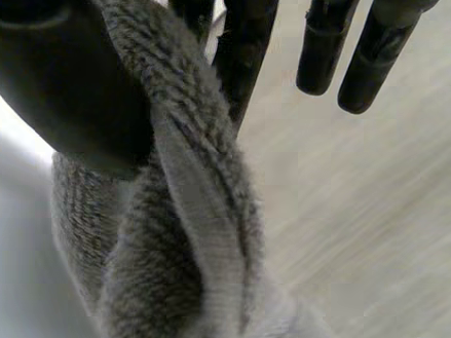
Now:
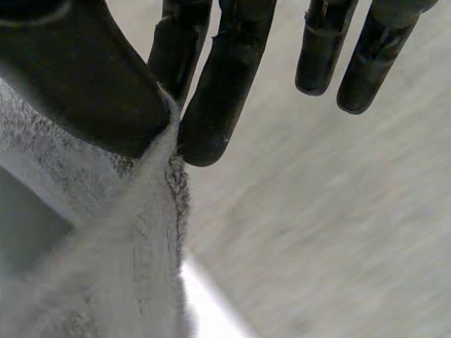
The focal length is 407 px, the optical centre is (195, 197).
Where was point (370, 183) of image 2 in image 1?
[426, 297]
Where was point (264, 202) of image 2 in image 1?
[315, 300]
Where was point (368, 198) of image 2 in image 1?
[423, 313]
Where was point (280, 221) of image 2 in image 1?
[331, 322]
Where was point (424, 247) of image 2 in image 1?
out of view
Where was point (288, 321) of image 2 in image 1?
out of view
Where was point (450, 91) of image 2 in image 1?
out of view
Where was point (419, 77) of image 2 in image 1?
out of view
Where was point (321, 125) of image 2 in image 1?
[378, 231]
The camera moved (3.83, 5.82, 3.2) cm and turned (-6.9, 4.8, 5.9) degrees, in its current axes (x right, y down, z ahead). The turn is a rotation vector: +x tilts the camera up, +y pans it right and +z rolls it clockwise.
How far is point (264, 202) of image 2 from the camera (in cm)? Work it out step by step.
Same point in image 1: (315, 300)
Lens distortion: small
Without the rotation = (315, 300) rotated by (6.9, -4.8, -5.9) degrees = (284, 237)
Shift in y = 237 - 202 = 35 px
Pixels from centre = 237 - 197 = 40 px
Depth = (focal length * move down - pixels from centre * move ahead) / shift = (407 * 5.82 - 40 * 3.2) / 35 = (2368.74 - 128) / 35 = 2240.74 / 35 = 64.0 cm
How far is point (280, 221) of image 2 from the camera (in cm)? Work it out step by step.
Same point in image 1: (331, 322)
Lens distortion: small
Without the rotation = (331, 322) rotated by (6.9, -4.8, -5.9) degrees = (300, 256)
Shift in y = 256 - 221 = 35 px
Pixels from centre = 256 - 197 = 59 px
Depth = (focal length * move down - pixels from centre * move ahead) / shift = (407 * 5.82 - 59 * 3.2) / 35 = (2368.74 - 188.8) / 35 = 2179.94 / 35 = 62.3 cm
